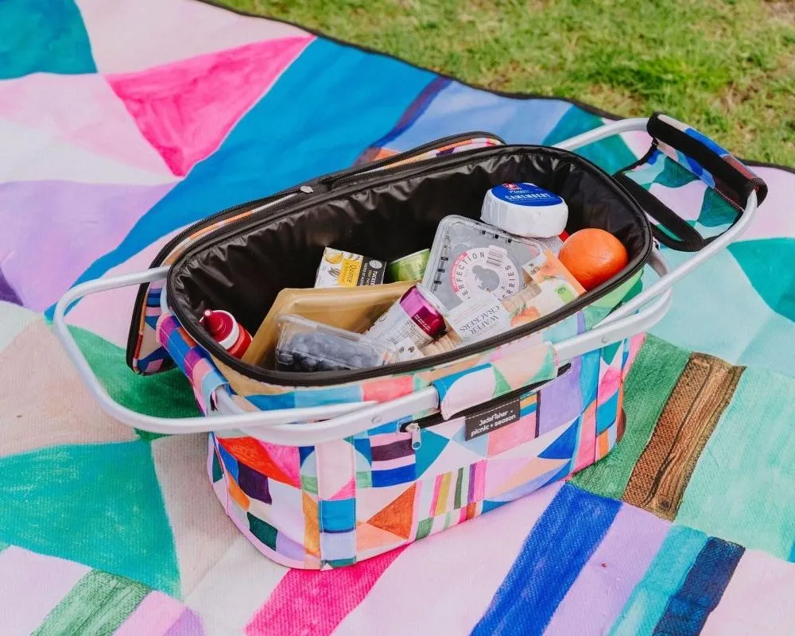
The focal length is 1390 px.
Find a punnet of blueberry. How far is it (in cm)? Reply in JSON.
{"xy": [324, 354], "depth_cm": 132.3}
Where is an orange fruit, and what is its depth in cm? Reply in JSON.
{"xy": [593, 257], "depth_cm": 142.3}
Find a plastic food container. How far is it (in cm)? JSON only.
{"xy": [476, 261], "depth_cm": 147.4}
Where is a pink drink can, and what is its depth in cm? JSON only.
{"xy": [409, 319], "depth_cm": 138.5}
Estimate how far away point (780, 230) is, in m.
1.777
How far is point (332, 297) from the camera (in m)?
1.427
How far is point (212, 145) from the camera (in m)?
1.928
